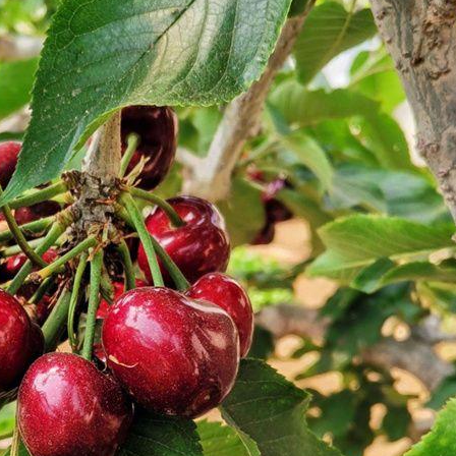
- Tell me the distance from the viewpoint to the cluster of cherries at pixel [3, 329]. (in inches)
- 9 inches.
- Tell me the distance from the viewpoint to the ripe cherry at pixel [171, 351]. (in inches)
- 9 inches.
- Tell me the distance from the viewpoint to the spot at [148, 346]. (in inches)
- 9 inches.
- Tell me the distance from the viewpoint to the spot at [35, 428]. (in inches)
- 9 inches.
- Tell me the distance from the viewpoint to the spot at [243, 48]. (in inches)
- 9 inches.
- Tell me the distance from the viewpoint to the spot at [114, 424]. (in inches)
- 9 inches.
- Kindly provide the distance between the cluster of cherries at pixel [3, 329] and the spot at [148, 346]. (in inches)
- 1 inch.
